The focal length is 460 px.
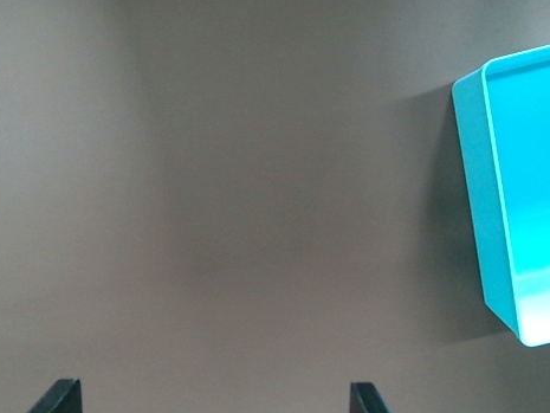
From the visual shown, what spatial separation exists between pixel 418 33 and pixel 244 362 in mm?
475

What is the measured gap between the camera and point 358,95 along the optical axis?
0.576 meters

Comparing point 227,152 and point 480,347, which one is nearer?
point 227,152

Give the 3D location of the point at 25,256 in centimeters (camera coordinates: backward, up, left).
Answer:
(-58.2, -6.5, 32.9)

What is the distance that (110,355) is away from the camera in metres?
0.604

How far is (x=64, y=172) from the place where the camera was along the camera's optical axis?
571 millimetres

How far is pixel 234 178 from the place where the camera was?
581 millimetres

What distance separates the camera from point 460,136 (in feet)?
1.916

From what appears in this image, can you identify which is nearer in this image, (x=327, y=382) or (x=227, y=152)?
(x=227, y=152)

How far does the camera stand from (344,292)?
1.992 feet

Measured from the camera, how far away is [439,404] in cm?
63.3

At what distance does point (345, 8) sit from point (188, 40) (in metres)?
0.193

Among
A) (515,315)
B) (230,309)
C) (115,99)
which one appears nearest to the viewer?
(515,315)

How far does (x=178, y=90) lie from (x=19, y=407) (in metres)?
0.490

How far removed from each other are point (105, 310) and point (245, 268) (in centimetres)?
19.7

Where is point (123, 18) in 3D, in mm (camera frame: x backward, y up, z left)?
(-551, 227, 183)

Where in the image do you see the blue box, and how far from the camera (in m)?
[473,189], 0.579 m

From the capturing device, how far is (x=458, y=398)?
632 millimetres
